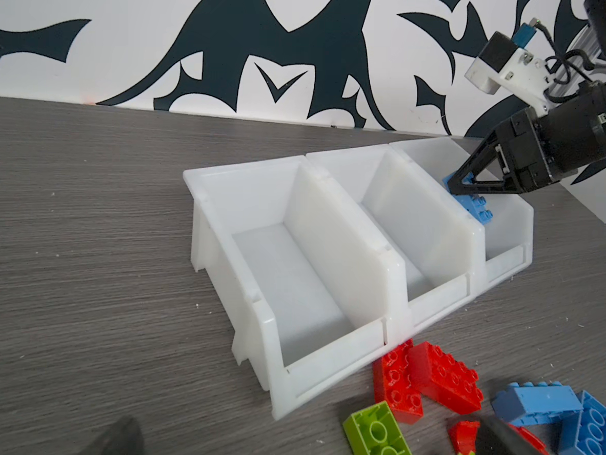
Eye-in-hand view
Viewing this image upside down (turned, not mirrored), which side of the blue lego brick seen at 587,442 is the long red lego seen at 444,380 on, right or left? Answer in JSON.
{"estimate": "right"}
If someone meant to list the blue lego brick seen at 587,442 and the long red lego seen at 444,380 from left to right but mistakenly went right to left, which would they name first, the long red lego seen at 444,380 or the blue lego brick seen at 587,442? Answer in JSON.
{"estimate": "the blue lego brick"}
